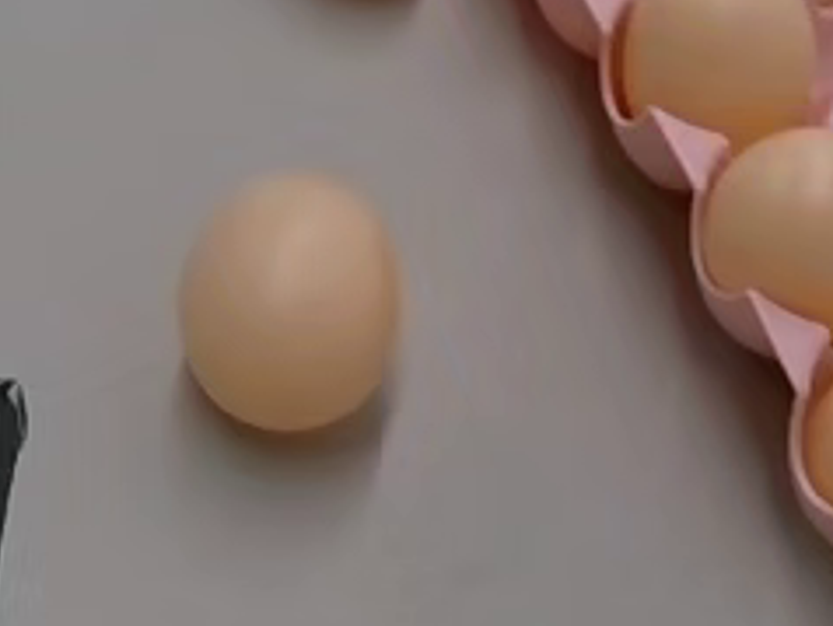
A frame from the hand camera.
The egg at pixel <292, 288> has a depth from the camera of 22.7 centimeters.
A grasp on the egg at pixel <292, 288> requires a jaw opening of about 3.7 centimeters.
